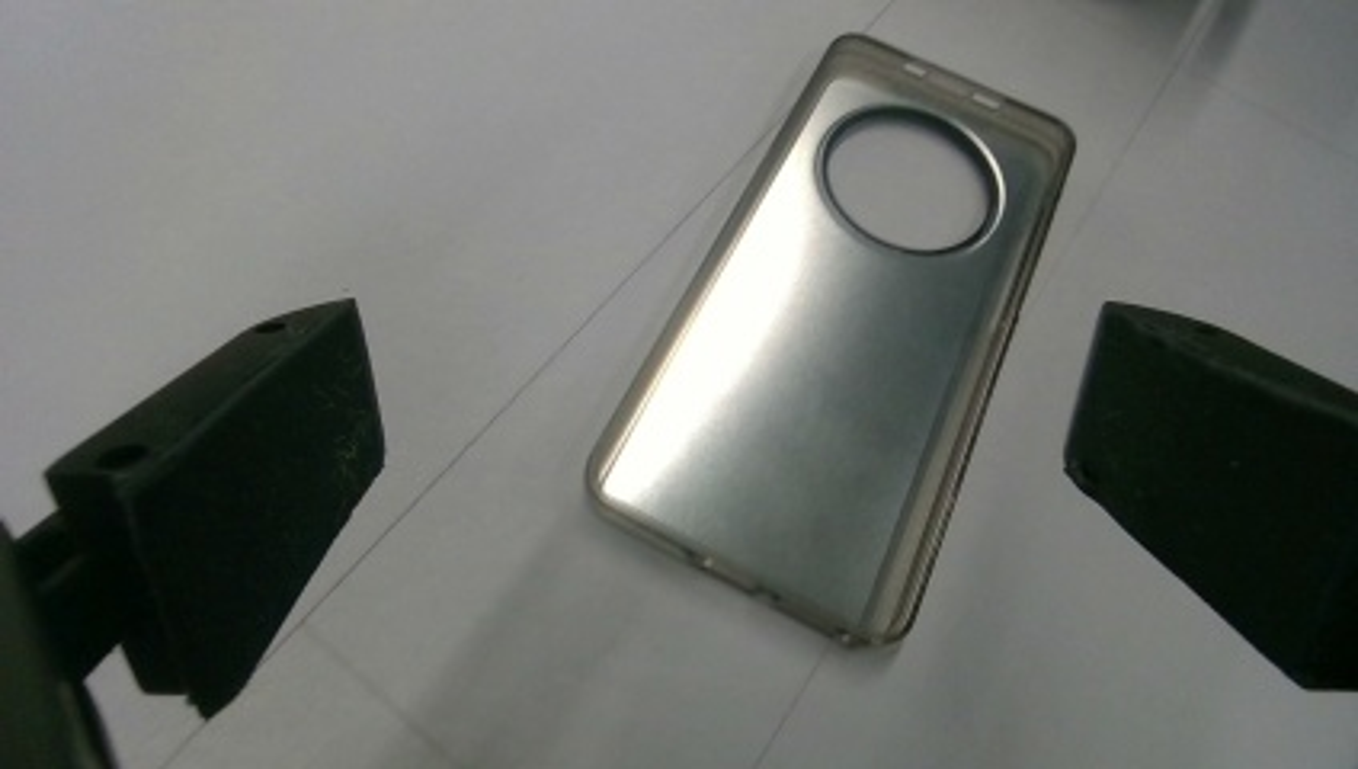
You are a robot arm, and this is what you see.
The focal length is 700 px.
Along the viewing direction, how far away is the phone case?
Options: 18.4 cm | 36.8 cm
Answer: 18.4 cm
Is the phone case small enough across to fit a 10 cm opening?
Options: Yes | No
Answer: Yes
